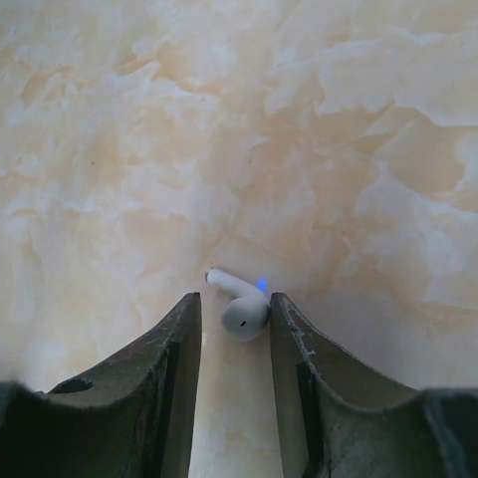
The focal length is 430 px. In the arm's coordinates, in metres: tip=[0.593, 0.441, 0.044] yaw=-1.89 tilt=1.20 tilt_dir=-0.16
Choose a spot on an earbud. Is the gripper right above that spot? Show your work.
Earbud: pixel (245, 314)
Where the gripper would land: (244, 304)
Offset right in the image ≈ 0.000 m
Offset up in the image ≈ -0.003 m
Image right, in the arm's axes = (cos(yaw), sin(yaw)) = (cos(-1.89), sin(-1.89)) = (-0.314, -0.949)
Image up, in the arm's axes = (-sin(yaw), cos(yaw)) = (0.949, -0.314)
Move = offset right × image right + offset up × image up = 0.000 × (-0.314, -0.949) + (-0.003) × (0.949, -0.314) = (-0.003, 0.001) m
New position = tip + move = (0.593, 0.441) + (-0.003, 0.001) = (0.590, 0.442) m
Distance to move = √((-0.003)² + 0.001²) = 0.003 m
Lined up (within 0.02 m)? 0.003 < 0.02, so yes
